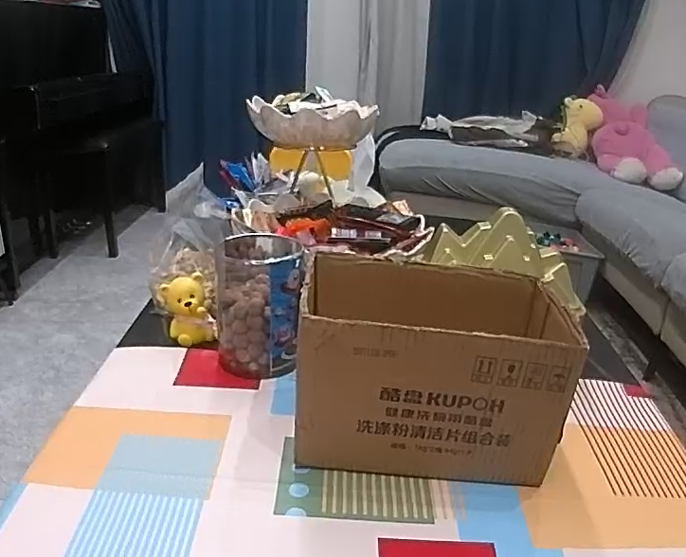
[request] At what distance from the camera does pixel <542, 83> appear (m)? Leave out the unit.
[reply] 2.81
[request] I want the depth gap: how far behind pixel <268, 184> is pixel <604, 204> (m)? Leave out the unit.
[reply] 0.69
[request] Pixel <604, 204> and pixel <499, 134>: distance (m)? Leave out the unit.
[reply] 0.62
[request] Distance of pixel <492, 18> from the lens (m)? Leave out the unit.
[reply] 2.69
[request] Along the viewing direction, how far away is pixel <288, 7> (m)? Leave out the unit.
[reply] 2.57
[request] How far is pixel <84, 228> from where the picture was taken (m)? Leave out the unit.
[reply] 2.54
